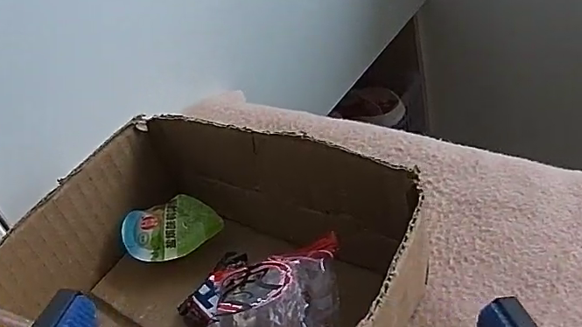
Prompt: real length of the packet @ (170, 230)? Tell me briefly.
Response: Approximately 51 millimeters.

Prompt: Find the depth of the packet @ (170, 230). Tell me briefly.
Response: About 265 millimeters from the camera.

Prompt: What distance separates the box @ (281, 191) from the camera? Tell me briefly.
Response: I'd estimate 256 millimeters.

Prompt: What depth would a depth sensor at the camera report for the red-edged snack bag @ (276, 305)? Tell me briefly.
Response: 168 millimeters, roughly.

